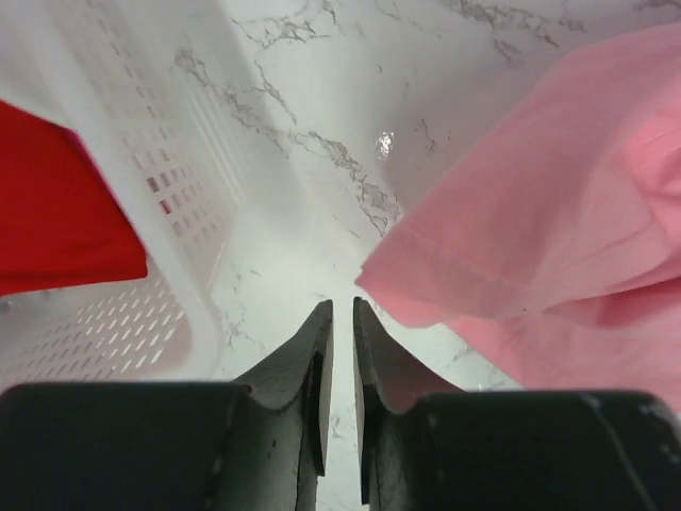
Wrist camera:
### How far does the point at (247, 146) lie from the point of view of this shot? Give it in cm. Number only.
23.9

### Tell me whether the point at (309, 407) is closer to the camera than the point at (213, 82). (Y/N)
Y.

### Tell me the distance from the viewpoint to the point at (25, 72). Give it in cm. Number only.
12.6

